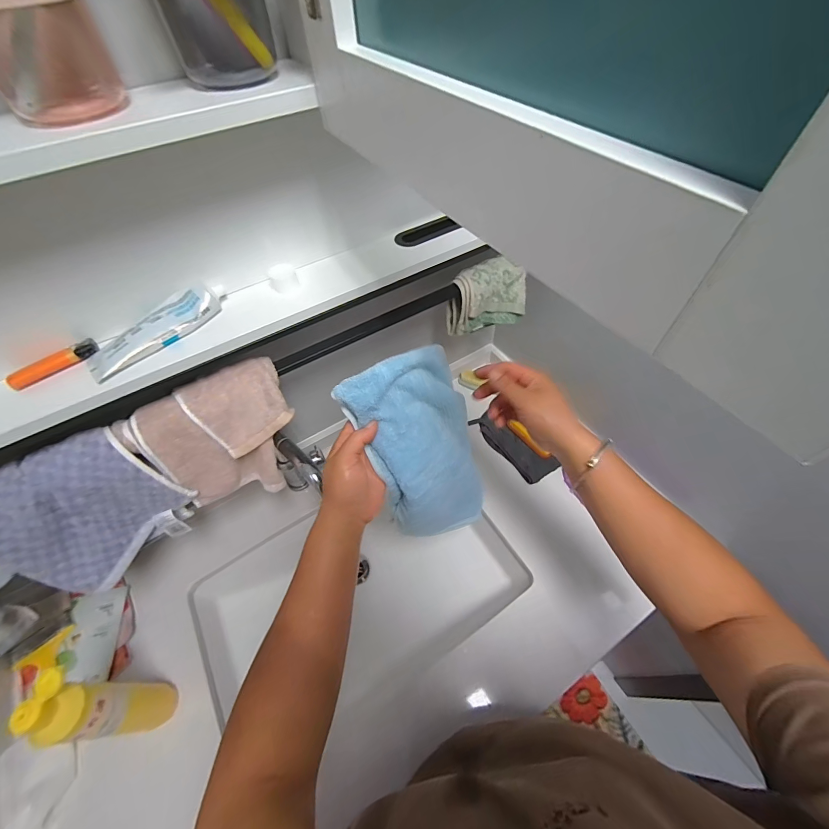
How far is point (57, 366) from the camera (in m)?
0.386
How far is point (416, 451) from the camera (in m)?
0.446
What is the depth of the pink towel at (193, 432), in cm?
49.1
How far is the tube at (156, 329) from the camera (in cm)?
41.8
